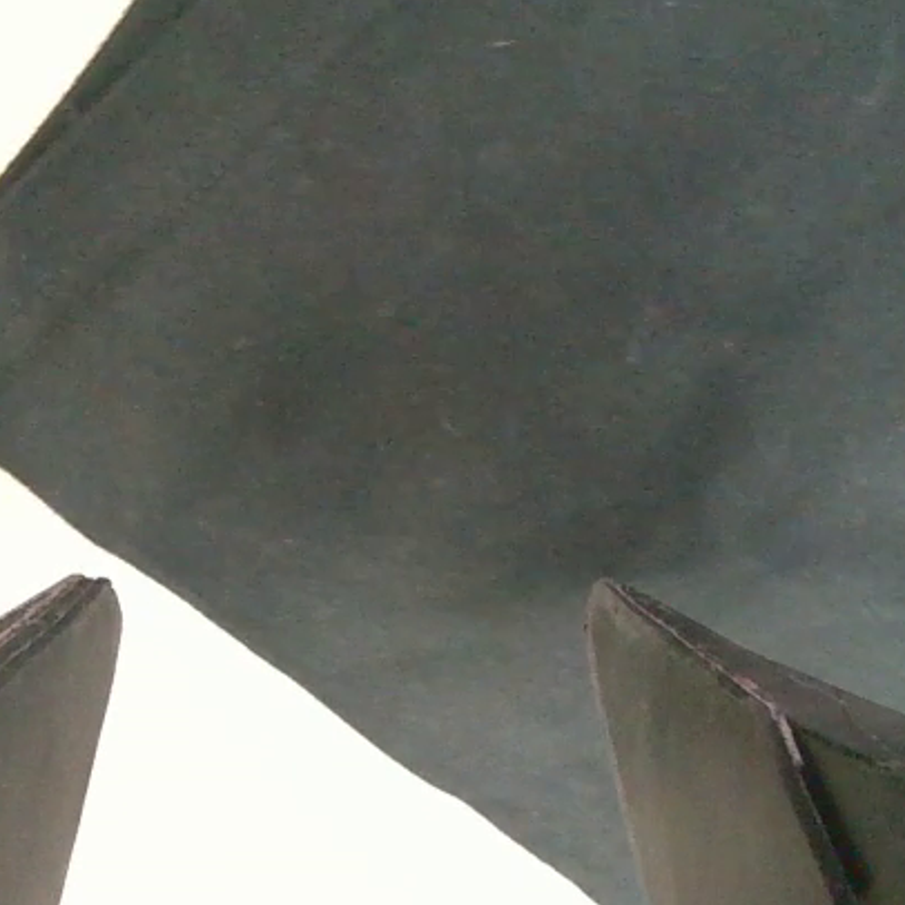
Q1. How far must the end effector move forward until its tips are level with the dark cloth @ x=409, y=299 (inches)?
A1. 1.5 inches

